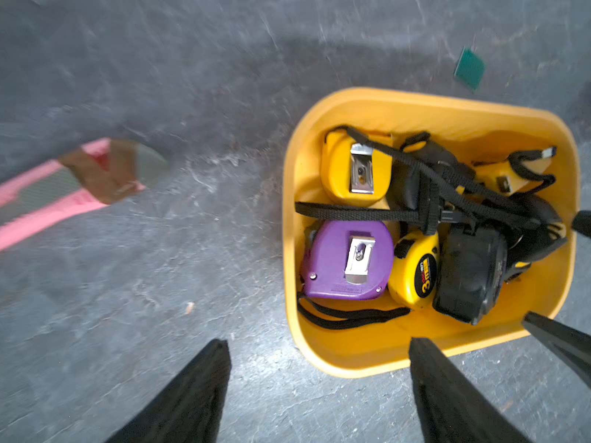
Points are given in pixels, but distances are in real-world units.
how far apart pixel (112, 121) and pixel (268, 178)
Answer:
Roughly 107 mm.
how far apart pixel (296, 142) and pixel (209, 373)
Answer:
Roughly 106 mm.
how far apart pixel (341, 60) and pixel (391, 48)
Answer:
Roughly 50 mm.
Give me the depth of pixel (35, 314).
Answer:
I'd estimate 172 mm.
So how much further back is pixel (268, 178) than pixel (296, 142), then?
Answer:
Around 61 mm deeper.
So is pixel (112, 121) further from the camera than 280 mm, would you say? (Y/N)
Answer:
N.
